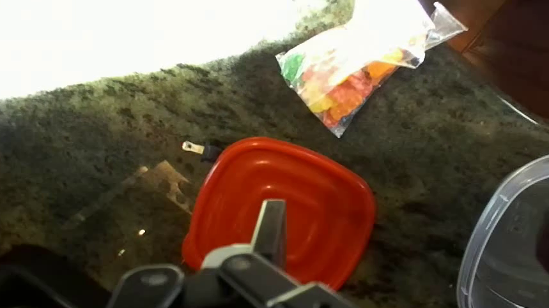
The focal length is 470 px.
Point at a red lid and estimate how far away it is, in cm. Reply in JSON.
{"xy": [264, 168], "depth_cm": 41.0}
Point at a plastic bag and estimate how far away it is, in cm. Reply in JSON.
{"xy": [335, 67], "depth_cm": 36.1}
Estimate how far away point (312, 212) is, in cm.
42.5
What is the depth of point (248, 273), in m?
0.112
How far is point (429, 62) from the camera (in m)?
0.383
